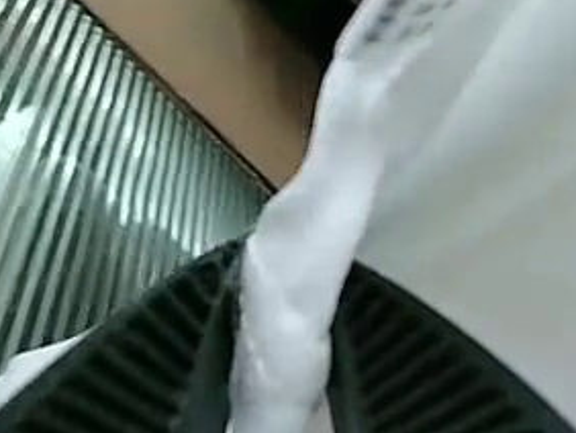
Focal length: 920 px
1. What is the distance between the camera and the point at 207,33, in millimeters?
That's 1938 mm.
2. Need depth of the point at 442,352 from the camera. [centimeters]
The depth is 10.6 cm.
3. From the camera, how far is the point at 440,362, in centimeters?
Roughly 10.5 cm from the viewpoint.
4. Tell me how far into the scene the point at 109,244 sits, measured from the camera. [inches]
Looks like 59.3 in.
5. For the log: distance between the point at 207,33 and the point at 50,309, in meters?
About 0.803 m.
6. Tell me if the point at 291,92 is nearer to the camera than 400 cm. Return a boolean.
true
